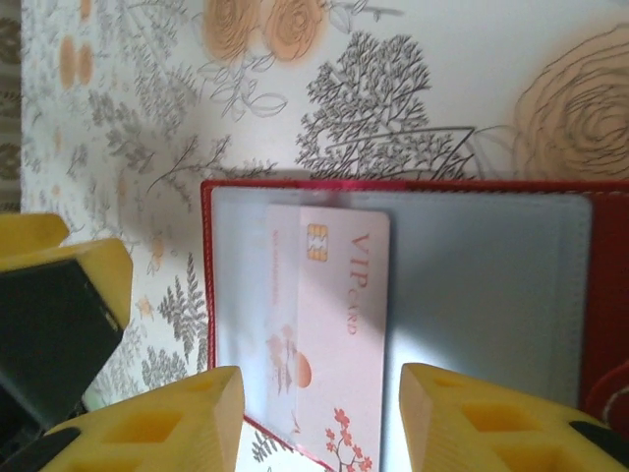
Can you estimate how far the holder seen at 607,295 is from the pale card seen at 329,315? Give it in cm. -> About 7.8 cm.
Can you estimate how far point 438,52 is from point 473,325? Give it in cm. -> About 7.4 cm.
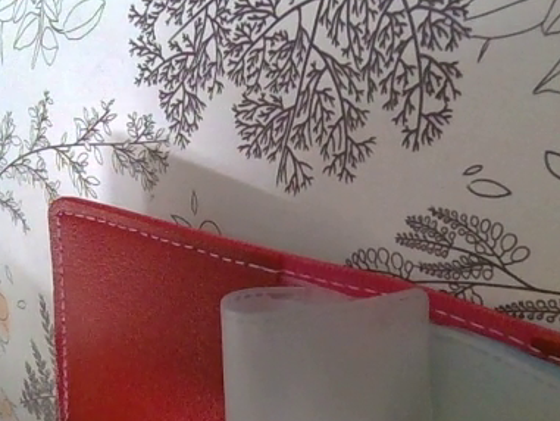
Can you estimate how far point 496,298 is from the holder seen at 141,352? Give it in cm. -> About 7.5 cm.
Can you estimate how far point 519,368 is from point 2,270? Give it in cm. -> About 18.1 cm.
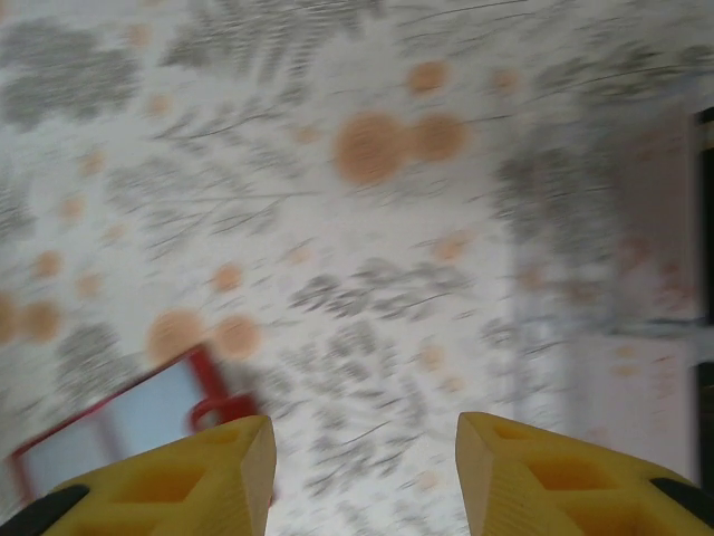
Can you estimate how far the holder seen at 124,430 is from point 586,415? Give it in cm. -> About 27.7 cm.
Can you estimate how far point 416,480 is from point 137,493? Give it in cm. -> About 20.5 cm.
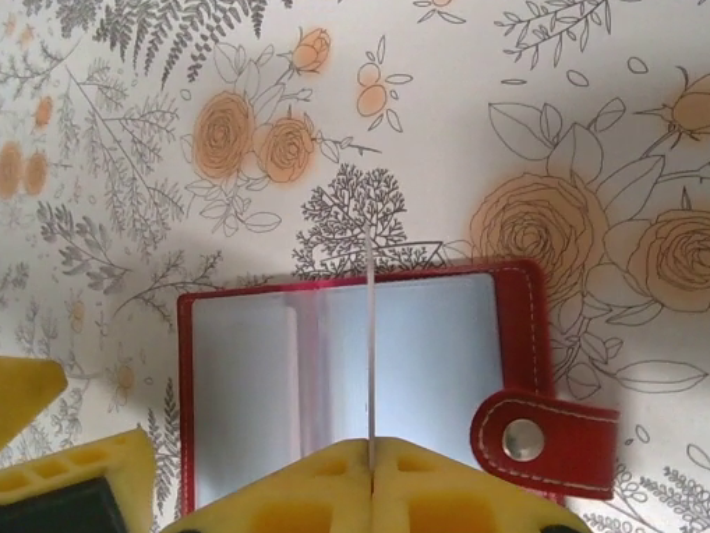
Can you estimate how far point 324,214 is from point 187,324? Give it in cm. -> About 8.7 cm.
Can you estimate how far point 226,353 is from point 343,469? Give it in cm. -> About 15.4 cm.
